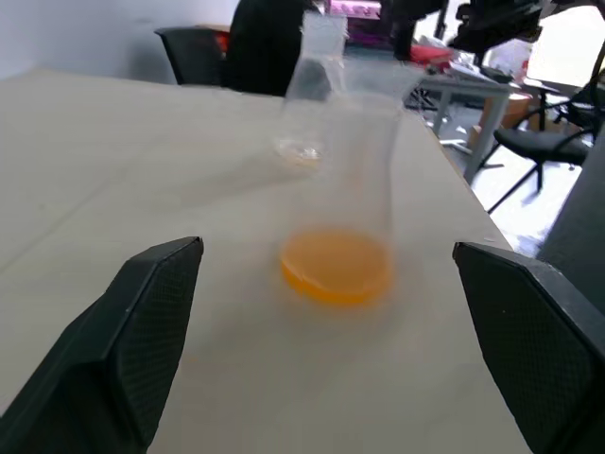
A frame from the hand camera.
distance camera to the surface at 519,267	7.5cm
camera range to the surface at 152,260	7.5cm
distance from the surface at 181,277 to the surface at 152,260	0.9cm
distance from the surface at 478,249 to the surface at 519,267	1.4cm
